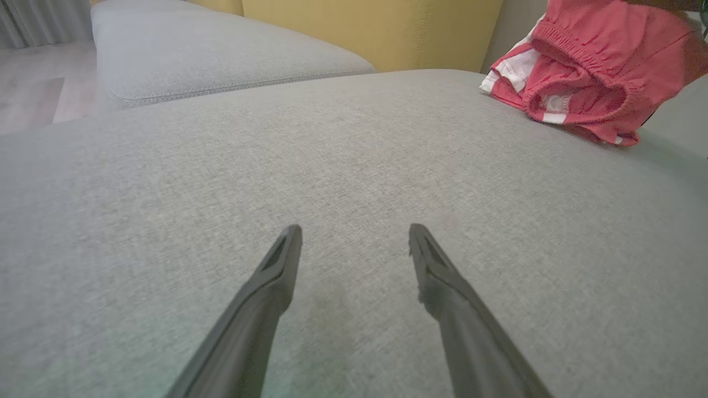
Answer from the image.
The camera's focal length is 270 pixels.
Camera-wise, the surface at x=480, y=52 or the surface at x=474, y=214, which is closer? the surface at x=474, y=214
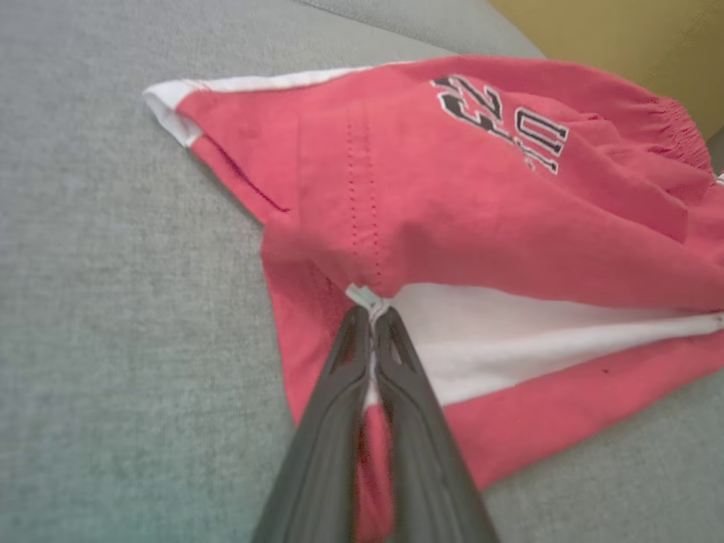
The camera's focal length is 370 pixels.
Camera-wise, the surface at x=345, y=90 or the surface at x=103, y=368, which is closer? the surface at x=103, y=368
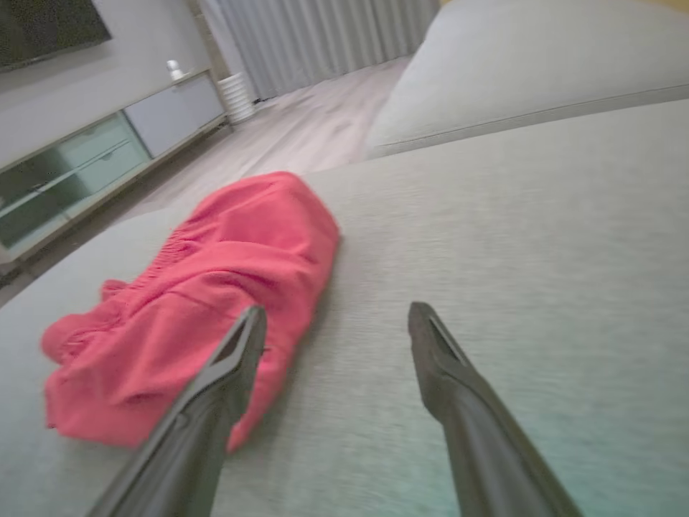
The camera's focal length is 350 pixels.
Camera-wise, the surface at x=73, y=149 or the surface at x=677, y=454, which is closer? the surface at x=677, y=454
